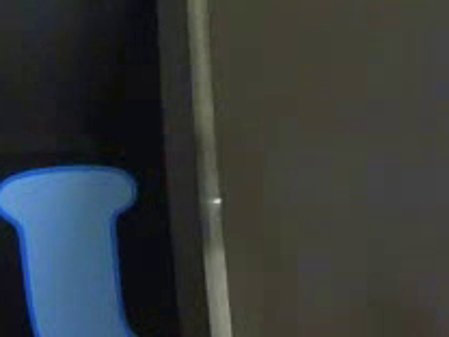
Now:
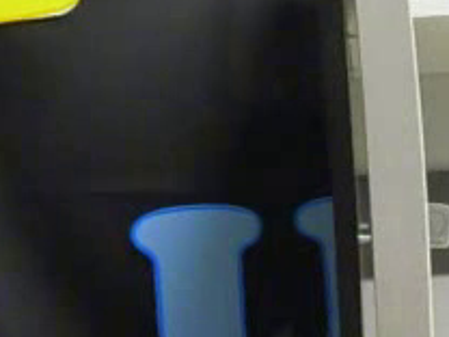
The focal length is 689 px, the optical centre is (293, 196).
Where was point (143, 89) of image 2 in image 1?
[5, 40]
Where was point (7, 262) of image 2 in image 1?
out of view
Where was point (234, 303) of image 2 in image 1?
[109, 275]
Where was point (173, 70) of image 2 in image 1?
[38, 18]
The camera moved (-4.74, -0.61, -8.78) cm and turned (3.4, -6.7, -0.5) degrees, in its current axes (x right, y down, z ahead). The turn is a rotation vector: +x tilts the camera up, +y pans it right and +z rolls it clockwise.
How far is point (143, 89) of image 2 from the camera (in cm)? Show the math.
Same point in image 1: (5, 40)
Lens distortion: too large to triangulate
Depth ≈ 84.6 cm
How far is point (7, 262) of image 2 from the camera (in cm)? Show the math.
Same point in image 1: out of view, so can't triangulate
Depth ≈ 84.2 cm
